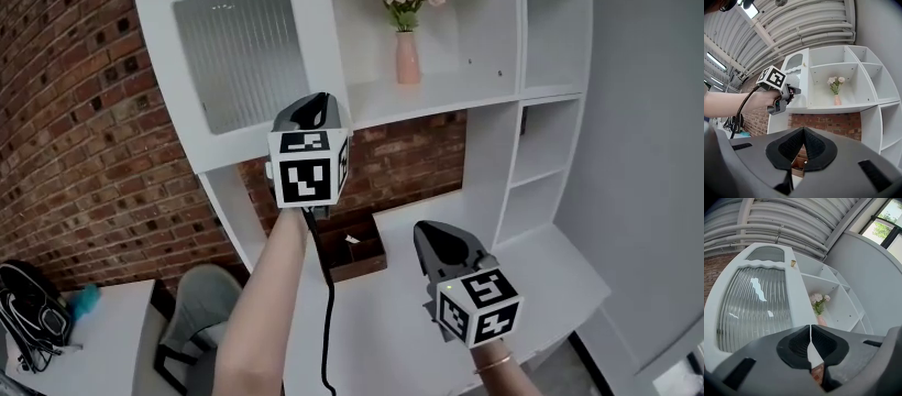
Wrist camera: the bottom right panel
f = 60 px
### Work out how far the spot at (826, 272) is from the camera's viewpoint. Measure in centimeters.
56.7 cm

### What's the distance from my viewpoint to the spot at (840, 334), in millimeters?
58 mm

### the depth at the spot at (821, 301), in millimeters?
373 mm

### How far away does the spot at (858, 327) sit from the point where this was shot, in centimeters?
29.7 cm

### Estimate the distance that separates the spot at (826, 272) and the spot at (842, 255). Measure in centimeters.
86.0 cm

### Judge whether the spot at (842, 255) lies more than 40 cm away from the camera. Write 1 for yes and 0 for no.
1

